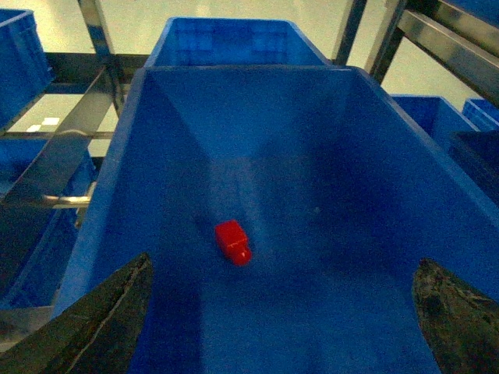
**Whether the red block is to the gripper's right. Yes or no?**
no

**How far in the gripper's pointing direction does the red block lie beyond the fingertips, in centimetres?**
24.0

